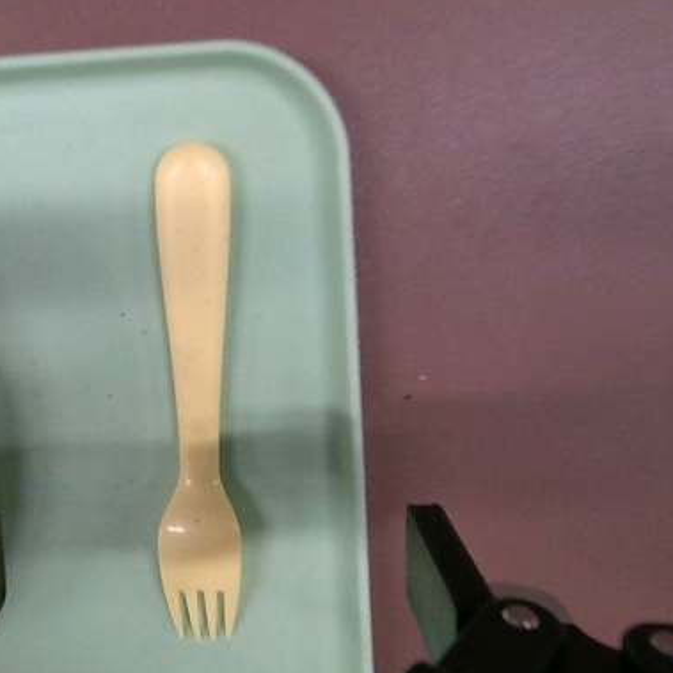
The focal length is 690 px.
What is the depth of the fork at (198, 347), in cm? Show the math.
Actual size ≈ 15.6 cm
Edges: (196, 142), (201, 638)
Size in pixels = √((201 − 196)² + (638 − 142)²) = 496 px
Depth = focal length × actual size ÷ size in pixels = 690 × 15.6 ÷ 496 = 21.7 cm
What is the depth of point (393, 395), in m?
0.21
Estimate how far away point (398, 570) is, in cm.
21.9
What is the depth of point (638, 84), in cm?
20.2
